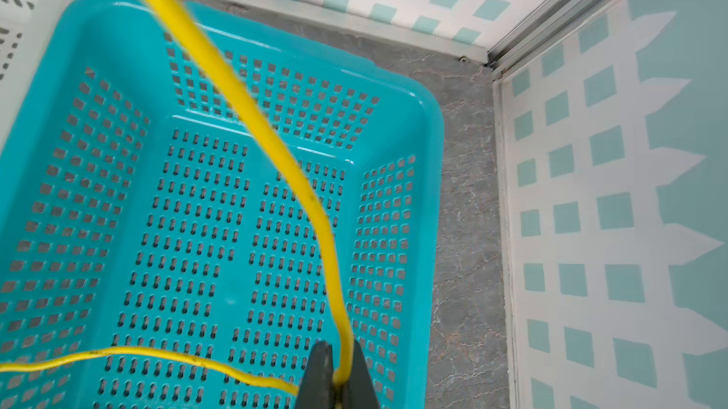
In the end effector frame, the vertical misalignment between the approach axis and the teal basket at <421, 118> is 19 millimetres up.
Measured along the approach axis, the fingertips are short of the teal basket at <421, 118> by 191 millimetres.
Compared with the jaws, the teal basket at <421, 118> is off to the right.
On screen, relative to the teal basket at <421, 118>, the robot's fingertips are lower.
